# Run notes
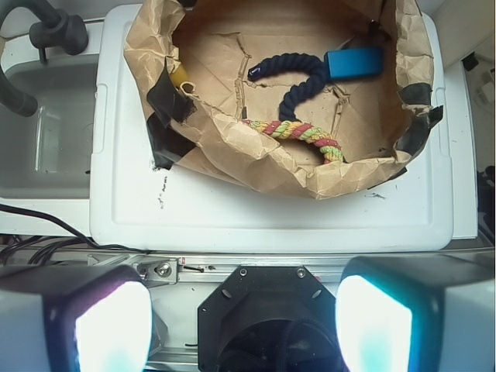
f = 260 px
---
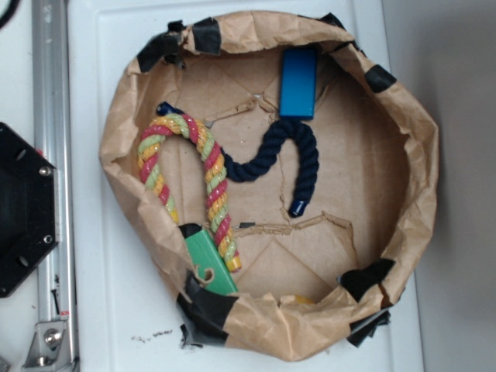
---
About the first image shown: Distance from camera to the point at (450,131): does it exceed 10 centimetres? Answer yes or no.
yes
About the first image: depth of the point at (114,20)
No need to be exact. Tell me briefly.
That's 31 centimetres.
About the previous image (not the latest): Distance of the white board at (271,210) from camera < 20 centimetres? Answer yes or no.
no
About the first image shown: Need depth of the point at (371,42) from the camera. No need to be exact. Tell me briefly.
About 30 centimetres.
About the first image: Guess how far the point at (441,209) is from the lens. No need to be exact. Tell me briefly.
Approximately 29 centimetres.
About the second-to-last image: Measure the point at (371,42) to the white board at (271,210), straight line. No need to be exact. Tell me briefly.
Around 24 centimetres, point to point.
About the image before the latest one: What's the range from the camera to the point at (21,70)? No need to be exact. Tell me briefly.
33 centimetres or so.
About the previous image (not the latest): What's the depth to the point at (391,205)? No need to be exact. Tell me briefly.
Roughly 29 centimetres from the viewpoint.
